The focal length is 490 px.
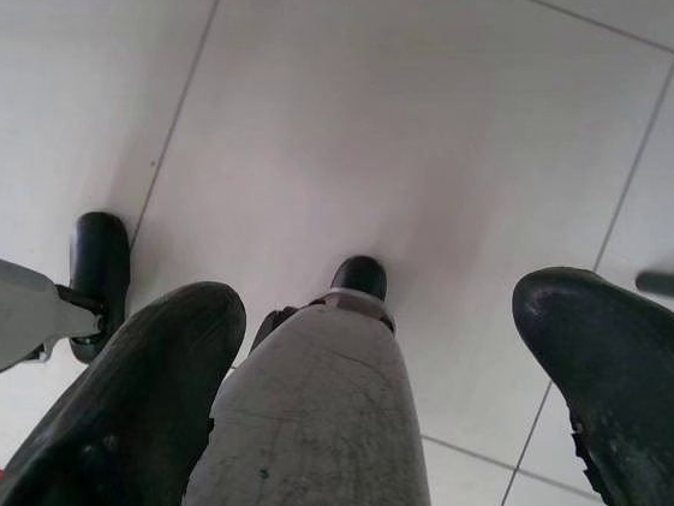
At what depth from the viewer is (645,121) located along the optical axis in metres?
0.61

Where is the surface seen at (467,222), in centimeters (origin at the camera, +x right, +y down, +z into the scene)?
(16.4, -3.8, 61.7)

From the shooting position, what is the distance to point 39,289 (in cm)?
44.8

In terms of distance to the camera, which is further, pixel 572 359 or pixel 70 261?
pixel 70 261

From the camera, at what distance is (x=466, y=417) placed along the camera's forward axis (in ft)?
2.07

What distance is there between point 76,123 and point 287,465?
0.66 meters

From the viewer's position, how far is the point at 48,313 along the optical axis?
464 millimetres

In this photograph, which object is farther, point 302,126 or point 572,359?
point 302,126

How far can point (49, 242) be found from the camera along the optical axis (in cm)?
64.2

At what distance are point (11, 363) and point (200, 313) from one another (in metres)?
0.42

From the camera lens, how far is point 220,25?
623mm

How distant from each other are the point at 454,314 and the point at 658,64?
1.318ft

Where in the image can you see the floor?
[437, 109]

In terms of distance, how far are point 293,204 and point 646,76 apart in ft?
1.54

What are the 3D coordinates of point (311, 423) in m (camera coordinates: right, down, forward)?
(-0.007, 0.043, 0.126)

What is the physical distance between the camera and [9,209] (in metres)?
0.64

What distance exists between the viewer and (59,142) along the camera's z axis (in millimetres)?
634
